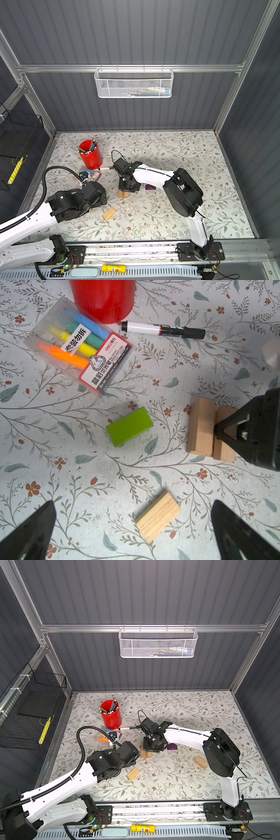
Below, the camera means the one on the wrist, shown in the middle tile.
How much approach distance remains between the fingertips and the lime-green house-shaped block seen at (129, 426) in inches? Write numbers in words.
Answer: five inches
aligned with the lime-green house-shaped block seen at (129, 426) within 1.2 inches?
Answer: yes
